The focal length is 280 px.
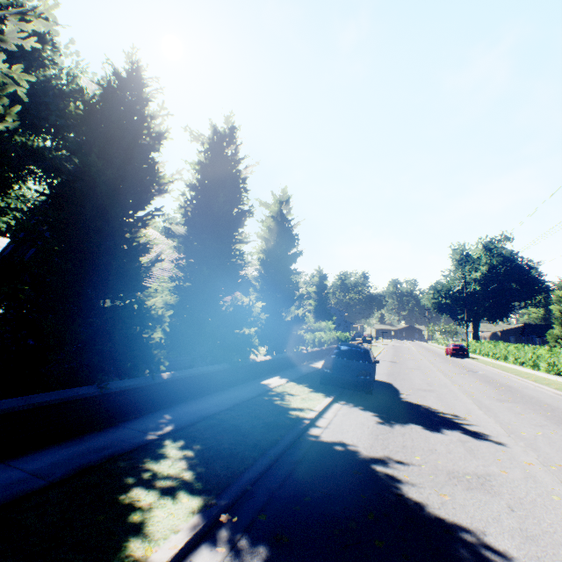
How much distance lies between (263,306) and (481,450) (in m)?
11.5

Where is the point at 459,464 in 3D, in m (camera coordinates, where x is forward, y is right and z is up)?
(5.05, 3.21, -3.29)

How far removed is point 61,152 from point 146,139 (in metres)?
5.62

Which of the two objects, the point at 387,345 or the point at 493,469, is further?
the point at 387,345

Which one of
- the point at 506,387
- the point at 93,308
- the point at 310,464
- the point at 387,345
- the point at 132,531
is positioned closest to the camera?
the point at 132,531

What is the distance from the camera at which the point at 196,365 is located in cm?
1070

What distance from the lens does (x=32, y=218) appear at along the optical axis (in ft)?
43.6

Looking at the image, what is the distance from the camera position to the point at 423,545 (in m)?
3.04

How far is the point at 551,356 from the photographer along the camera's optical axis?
20078mm

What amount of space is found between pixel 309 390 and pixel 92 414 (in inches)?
256

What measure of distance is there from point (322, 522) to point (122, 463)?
9.62 feet

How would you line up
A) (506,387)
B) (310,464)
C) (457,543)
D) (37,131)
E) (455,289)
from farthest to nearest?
(455,289), (506,387), (37,131), (310,464), (457,543)

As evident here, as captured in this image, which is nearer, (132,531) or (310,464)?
(132,531)

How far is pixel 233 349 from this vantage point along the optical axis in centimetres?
1093

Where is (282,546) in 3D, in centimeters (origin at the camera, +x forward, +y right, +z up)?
(291, 1, -275)

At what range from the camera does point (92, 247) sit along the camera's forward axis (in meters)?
6.05

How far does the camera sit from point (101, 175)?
6590mm

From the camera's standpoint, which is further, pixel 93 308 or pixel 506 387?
pixel 506 387

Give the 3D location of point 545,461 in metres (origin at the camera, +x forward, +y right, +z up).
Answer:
(5.42, 5.11, -3.48)

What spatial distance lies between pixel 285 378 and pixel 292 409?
4.38 meters

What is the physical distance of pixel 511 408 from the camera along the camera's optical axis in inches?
374

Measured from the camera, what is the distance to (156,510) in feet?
10.3

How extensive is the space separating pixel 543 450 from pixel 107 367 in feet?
32.6
